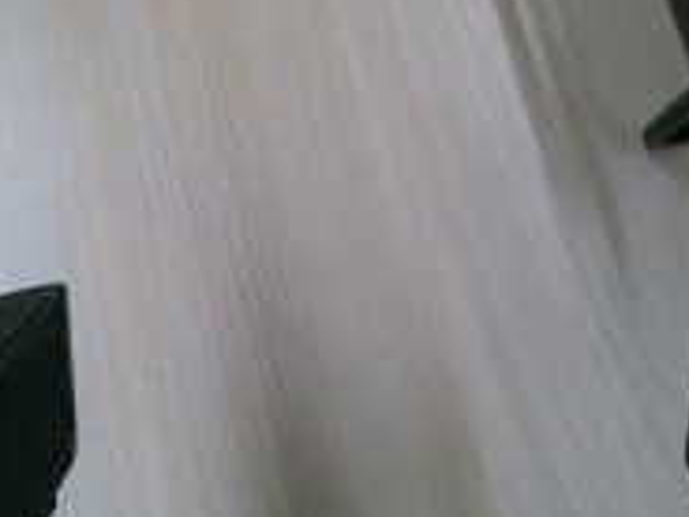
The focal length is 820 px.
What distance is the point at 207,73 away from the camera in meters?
0.17

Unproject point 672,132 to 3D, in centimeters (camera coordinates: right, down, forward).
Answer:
(6.5, -2.5, 16.5)

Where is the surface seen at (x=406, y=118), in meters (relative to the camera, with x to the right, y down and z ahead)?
(0.012, -0.028, 0.166)

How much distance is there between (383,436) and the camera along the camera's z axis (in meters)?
0.15

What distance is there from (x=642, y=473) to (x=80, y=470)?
0.342 feet

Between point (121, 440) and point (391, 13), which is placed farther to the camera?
point (391, 13)

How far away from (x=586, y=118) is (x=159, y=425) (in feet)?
0.34

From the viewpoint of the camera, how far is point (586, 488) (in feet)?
0.50

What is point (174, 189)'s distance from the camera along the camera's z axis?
160 millimetres

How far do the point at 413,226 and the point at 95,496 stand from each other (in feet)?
0.26

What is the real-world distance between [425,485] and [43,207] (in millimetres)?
91

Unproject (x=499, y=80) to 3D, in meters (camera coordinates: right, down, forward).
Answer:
(0.031, -0.036, 0.169)

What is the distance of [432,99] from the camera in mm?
167

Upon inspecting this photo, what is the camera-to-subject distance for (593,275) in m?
0.16

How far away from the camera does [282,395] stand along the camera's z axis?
0.501 feet

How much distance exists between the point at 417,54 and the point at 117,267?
74mm

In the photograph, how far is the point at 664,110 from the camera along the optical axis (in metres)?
0.16

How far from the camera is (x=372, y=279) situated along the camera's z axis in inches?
6.24

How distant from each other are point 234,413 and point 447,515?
0.143 feet
